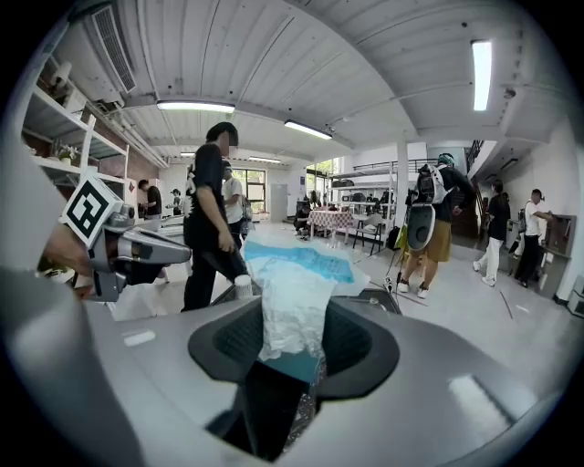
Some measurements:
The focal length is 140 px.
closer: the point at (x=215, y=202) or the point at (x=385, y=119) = the point at (x=215, y=202)
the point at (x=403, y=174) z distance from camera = 8.2 ft
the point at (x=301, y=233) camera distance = 13.0 ft
